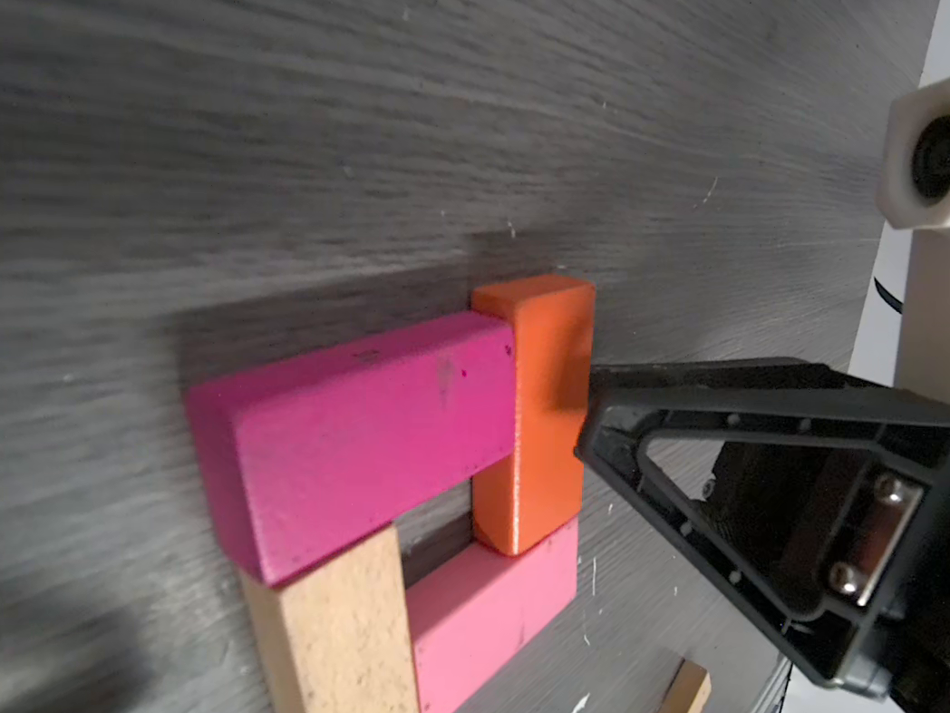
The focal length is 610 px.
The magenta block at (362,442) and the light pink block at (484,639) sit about 2.7in from each other.
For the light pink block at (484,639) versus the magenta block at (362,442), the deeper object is the light pink block.
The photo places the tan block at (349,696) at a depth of 4.7in.
